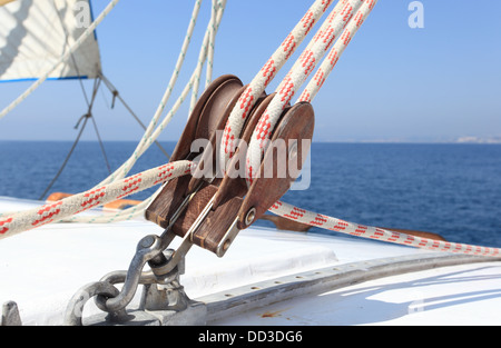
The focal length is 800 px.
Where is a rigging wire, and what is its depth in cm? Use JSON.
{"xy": [78, 138], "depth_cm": 395.0}
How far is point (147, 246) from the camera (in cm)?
153.1
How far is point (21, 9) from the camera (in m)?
3.43
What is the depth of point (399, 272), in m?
1.91
